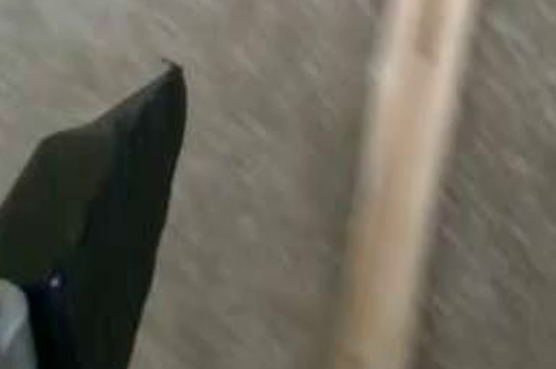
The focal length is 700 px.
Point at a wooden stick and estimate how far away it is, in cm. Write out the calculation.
Pixel: (429, 20)
Opposite edges: (374, 78), (458, 94)
Span in the image = √((458 - 374)² + (94 - 78)²) = 86 px
True span ≈ 1.9 cm
Depth = focal length × true span / span in the image = 700 × 1.9 / 86 = 15.5 cm
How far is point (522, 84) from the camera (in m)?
0.152
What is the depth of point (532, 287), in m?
0.143
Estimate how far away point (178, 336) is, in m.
0.160
